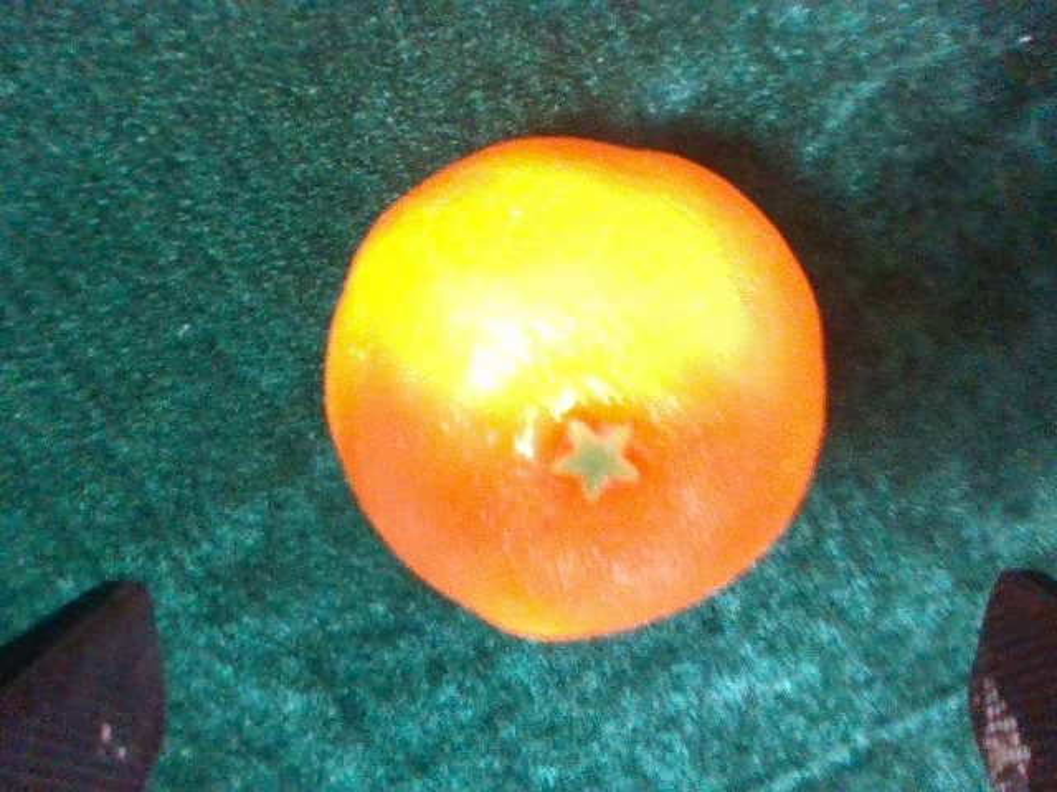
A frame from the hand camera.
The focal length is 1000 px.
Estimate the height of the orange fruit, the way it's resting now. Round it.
6 centimeters.
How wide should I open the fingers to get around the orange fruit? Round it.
7 centimeters.
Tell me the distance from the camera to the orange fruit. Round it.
13 centimeters.
